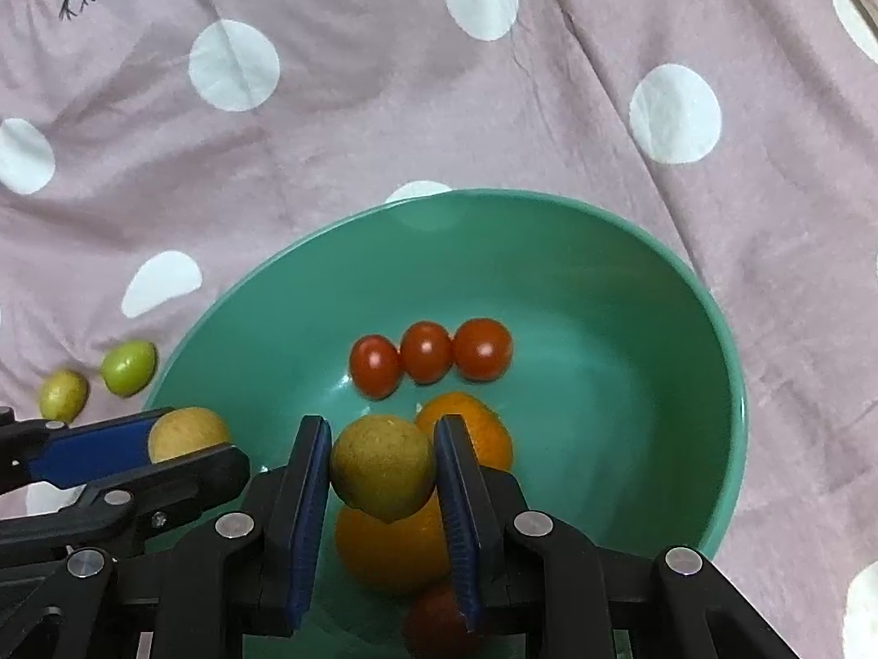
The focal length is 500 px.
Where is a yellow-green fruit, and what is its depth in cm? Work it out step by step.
Position in the image: (384, 468)
Edge pixels: (362, 511), (406, 420)
Apparent size = sqrt((406 - 362)**2 + (511 - 420)**2) = 101 px
Real size ~ 2.3 cm
Distance from the camera = focal length * real size / apparent size = 500 * 2.3 / 101 = 11.4 cm
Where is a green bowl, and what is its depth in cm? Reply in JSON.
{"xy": [620, 402], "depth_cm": 19.2}
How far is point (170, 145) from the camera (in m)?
0.34
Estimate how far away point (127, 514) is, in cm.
9.8
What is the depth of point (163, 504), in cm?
11.3
